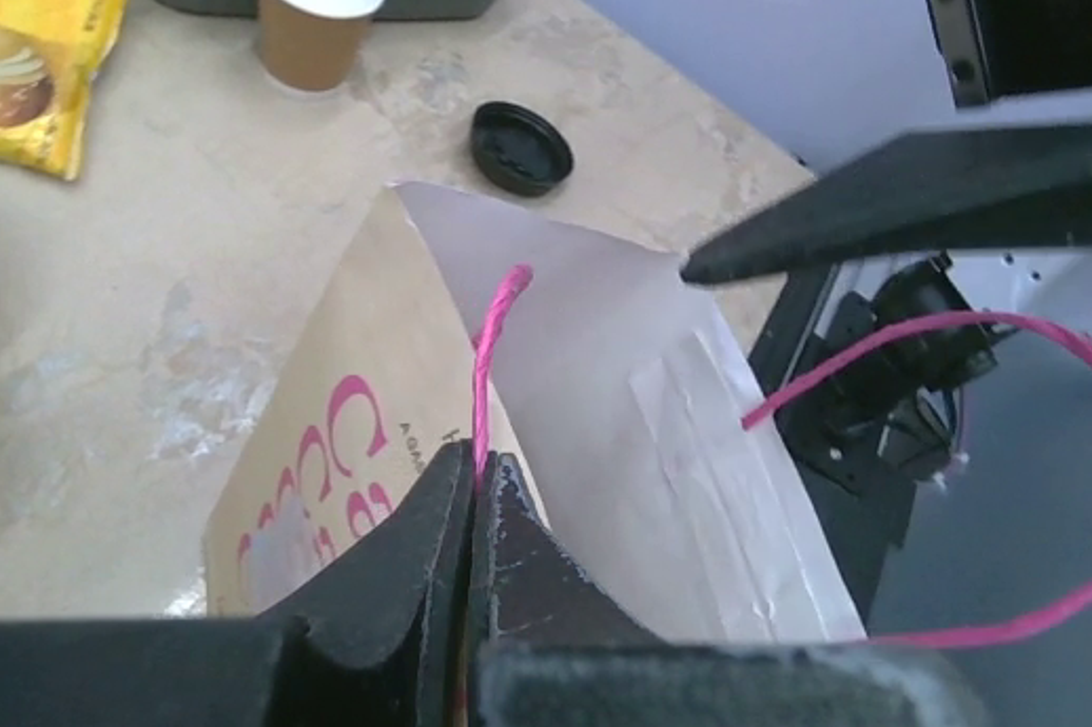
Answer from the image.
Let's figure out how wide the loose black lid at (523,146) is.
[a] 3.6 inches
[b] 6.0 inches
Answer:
a
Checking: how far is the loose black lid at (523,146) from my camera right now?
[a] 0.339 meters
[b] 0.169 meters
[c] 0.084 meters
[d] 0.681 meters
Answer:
d
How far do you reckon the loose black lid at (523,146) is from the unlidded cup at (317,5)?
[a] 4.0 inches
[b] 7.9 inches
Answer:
b
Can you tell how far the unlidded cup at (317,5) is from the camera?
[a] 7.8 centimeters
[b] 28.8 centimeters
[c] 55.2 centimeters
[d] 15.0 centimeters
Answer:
c
